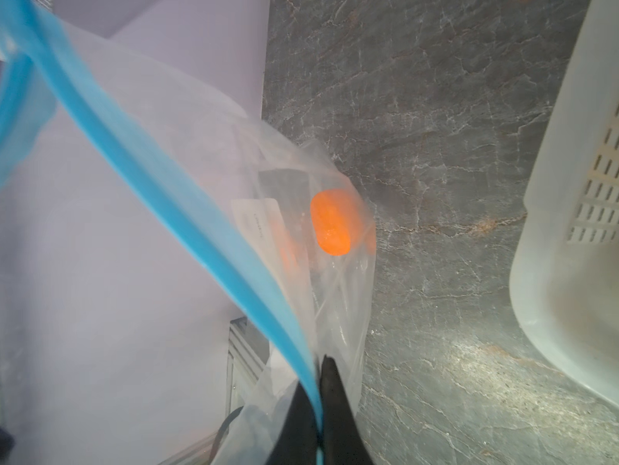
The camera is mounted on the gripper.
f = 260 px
Query: Tell me which of the spot at pixel (178, 326) and the spot at pixel (347, 171) is more distant from the lens.
Result: spot at pixel (178, 326)
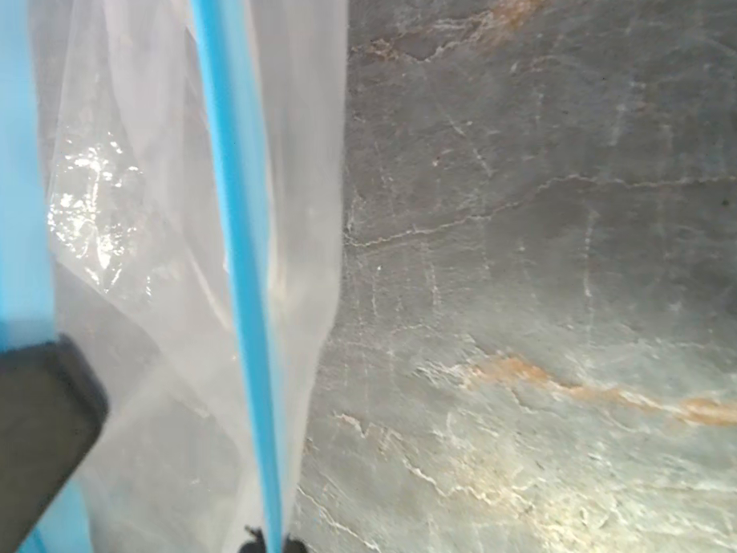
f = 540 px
Query: Tell me which of the spot at pixel (313, 414) and the spot at pixel (451, 280) is more distant from the lens.
Result: spot at pixel (313, 414)
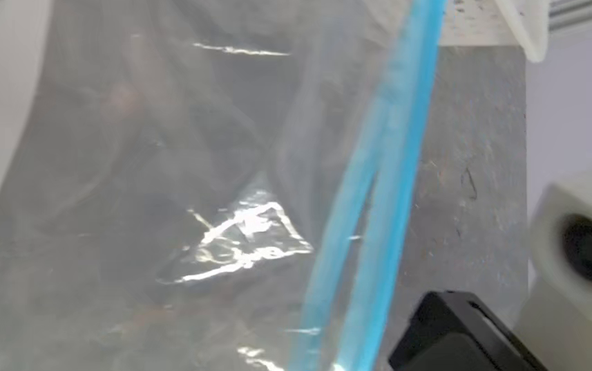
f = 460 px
Query: Tell me which of the spot at pixel (476, 114) and the spot at pixel (586, 17) is more distant from the lens.
Result: spot at pixel (586, 17)
